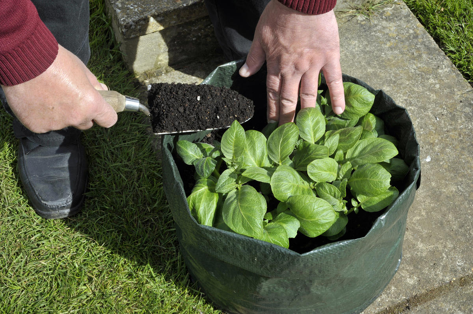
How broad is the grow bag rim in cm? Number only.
33.5
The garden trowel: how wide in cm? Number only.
7.7
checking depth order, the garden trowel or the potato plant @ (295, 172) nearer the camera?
potato plant
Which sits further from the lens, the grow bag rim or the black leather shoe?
black leather shoe
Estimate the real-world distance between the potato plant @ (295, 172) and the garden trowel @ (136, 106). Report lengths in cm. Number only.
32.0
